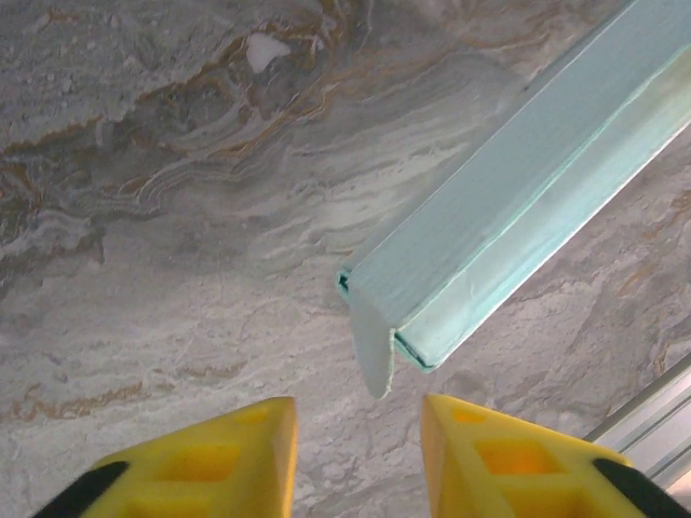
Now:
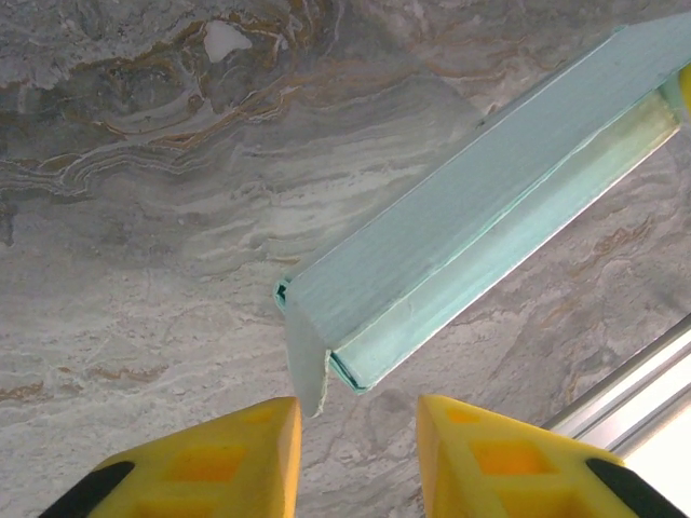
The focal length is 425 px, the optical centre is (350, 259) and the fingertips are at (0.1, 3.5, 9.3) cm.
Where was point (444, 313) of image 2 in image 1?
[504, 287]
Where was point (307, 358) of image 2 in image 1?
[372, 343]
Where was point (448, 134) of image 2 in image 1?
[494, 106]
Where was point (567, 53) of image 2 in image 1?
[612, 3]
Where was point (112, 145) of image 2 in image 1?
[177, 163]
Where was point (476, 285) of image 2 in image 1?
[535, 256]
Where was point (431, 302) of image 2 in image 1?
[490, 277]
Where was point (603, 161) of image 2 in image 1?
[663, 111]
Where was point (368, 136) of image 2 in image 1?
[412, 121]
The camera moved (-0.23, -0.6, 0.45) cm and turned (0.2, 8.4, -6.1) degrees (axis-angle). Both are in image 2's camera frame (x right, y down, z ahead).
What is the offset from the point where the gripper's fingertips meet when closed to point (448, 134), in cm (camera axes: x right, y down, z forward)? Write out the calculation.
In image 1: (494, 106)
Lens distortion: small
With the camera's turn undone = (494, 106) rotated by (-0.2, -8.4, 6.1) degrees = (442, 126)
Parallax in y = 126 − 134 = -8 px, too small to triangulate
Depth by eye ≈ 24.0 cm
Right of the camera = (x − centre x) × depth / focal length = (448 − 350) × 24.0 / 425 = 5.5 cm
Down from the camera = (y − centre y) × depth / focal length = (134 − 259) × 24.0 / 425 = -7.1 cm
From the fingertips = (right, down, depth) − fingertips = (5.5, -7.1, 24.0) − (0.1, 3.5, 9.3) = (5.4, -10.6, 14.7) cm
Would the fingertips close on that exact spot? no
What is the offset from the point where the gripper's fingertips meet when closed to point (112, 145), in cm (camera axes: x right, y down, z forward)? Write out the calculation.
In image 1: (177, 163)
Lens distortion: small
With the camera's turn undone = (177, 163) rotated by (-0.2, -8.4, 6.1) degrees = (112, 135)
Parallax in y = 135 − 145 = -10 px
Pixels from centre = 135 − 259 = -124 px
Depth = (focal length × move down − pixels from centre × move ahead) / parallax = (425 × (-0.6) − (-124) × 0.45) / (-10) = (-255 − (-55.8)) / (-10) = -199.2 / (-10) = 19.9 cm
Right of the camera ≈ -11.3 cm
Down from the camera ≈ -5.4 cm
From the fingertips = (right, down, depth) − fingertips = (-11.3, -5.4, 19.9) − (0.1, 3.5, 9.3) = (-11.4, -8.9, 10.6) cm
Would the fingertips close on that exact spot? no
